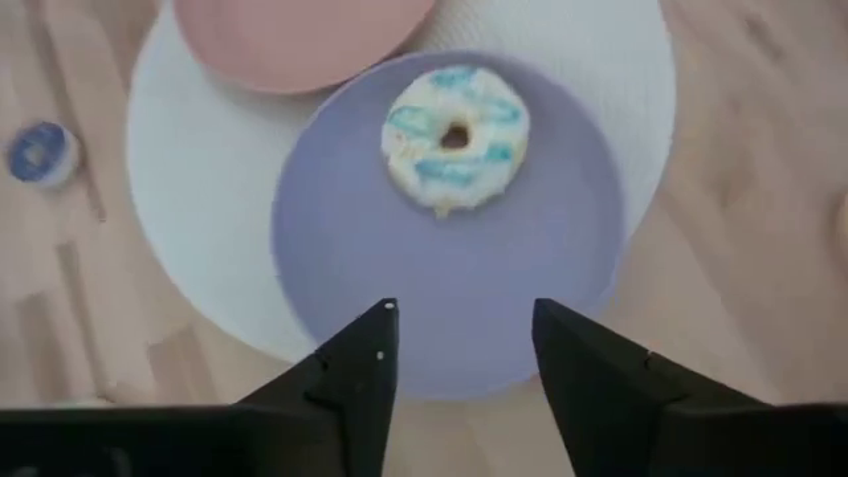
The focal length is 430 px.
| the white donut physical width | 8 cm. |
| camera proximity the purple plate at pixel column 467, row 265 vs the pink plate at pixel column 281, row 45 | The purple plate. |
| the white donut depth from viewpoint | 24 cm. |
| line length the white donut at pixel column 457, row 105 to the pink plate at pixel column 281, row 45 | 15 cm. |
